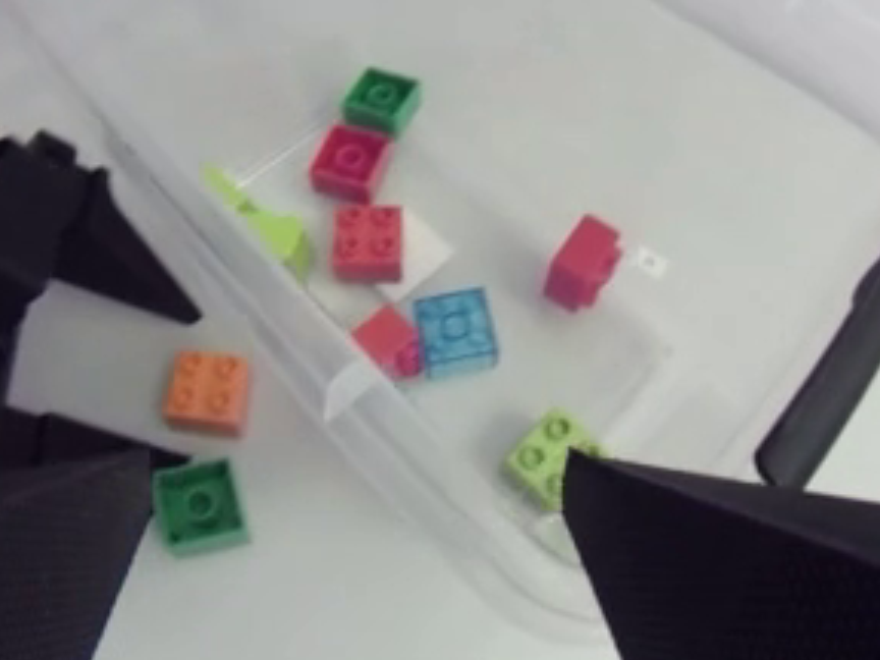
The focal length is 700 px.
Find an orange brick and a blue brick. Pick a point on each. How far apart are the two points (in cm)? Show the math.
Orange brick: pixel (206, 398), depth ≈ 28.1 cm
Blue brick: pixel (450, 316), depth ≈ 30.7 cm
Difference across the image ≈ 10.9 cm
Depth difference = 30.7 − 28.1 = 2.6 cm
Straight-line distance = √(difference across the image² + depth difference²) = √(10.9² + 2.6²) = 11.2 cm
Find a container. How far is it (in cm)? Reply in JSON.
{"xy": [670, 96], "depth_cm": 26.0}
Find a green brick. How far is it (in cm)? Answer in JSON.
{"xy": [194, 493], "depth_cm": 25.6}
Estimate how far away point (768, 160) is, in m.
0.240
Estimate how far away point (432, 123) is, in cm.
37.1
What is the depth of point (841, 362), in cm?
12.0
